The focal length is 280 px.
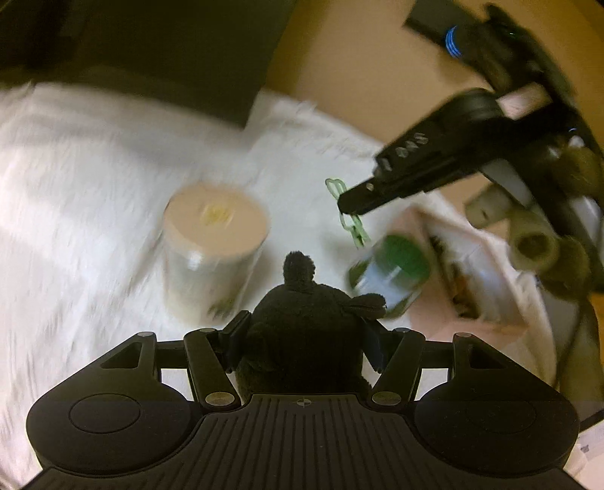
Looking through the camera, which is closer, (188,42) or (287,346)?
(287,346)

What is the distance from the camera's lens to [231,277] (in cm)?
18.4

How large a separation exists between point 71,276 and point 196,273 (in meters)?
0.140

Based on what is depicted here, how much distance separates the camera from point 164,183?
0.279 m

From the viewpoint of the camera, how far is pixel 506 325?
11.32 inches

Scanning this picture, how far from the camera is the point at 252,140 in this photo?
37.4cm

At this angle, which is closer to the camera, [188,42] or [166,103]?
[188,42]

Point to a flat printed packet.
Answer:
(457, 279)

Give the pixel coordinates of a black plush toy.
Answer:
(298, 324)

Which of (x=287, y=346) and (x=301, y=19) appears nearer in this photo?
(x=287, y=346)

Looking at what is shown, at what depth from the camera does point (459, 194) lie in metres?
0.466

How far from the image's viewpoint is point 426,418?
0.051 meters

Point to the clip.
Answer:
[347,215]

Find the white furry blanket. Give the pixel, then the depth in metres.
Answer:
(94,181), 0.231 metres

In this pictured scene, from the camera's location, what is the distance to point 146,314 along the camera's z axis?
0.660ft

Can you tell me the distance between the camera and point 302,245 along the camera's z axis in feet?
1.076

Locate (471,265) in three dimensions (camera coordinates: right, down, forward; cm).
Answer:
(25.7, 2.1, 37.7)

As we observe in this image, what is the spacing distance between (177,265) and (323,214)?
0.242 m

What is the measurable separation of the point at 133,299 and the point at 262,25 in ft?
1.023

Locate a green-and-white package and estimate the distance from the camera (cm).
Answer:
[393, 275], 27.4 cm

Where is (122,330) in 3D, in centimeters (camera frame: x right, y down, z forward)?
(-14.5, 6.3, 18.5)

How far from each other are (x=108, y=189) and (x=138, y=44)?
20.8 cm
